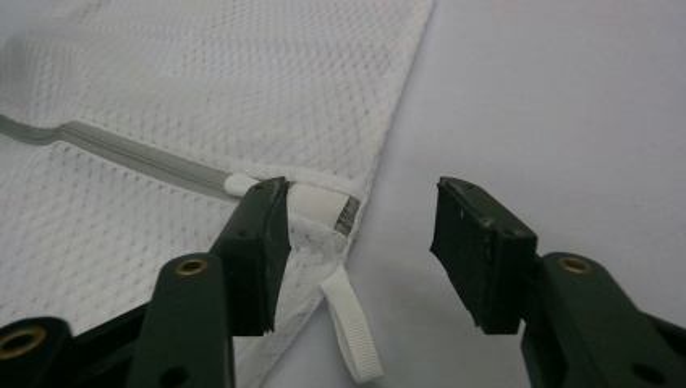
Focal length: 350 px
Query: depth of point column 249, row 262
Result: 7.0 cm.
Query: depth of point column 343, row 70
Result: 19.8 cm.
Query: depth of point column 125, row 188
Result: 17.2 cm.
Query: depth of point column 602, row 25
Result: 18.5 cm.
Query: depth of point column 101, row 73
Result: 23.4 cm.
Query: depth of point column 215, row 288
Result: 6.2 cm.
